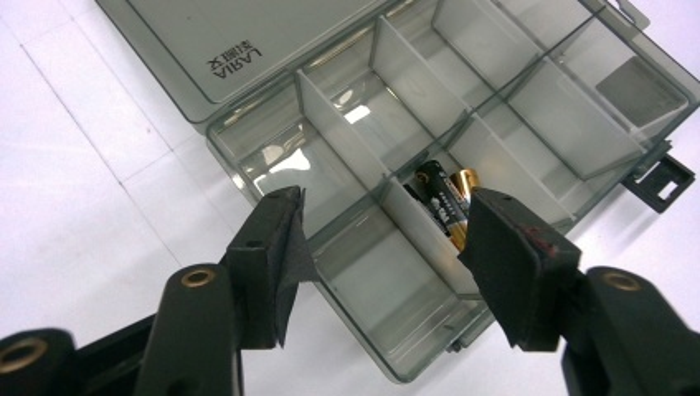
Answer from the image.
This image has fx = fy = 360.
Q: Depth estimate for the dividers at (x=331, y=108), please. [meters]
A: It's 0.154m away.
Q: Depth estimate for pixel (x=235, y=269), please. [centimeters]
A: The camera is 7.0cm from pixel (x=235, y=269).
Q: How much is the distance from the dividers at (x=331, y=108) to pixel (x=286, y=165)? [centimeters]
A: About 4.8cm apart.
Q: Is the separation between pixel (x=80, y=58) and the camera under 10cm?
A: No.
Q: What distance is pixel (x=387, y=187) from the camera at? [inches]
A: I'd estimate 6.2in.
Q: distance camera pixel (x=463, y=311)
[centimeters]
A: Estimated at 17.4cm.
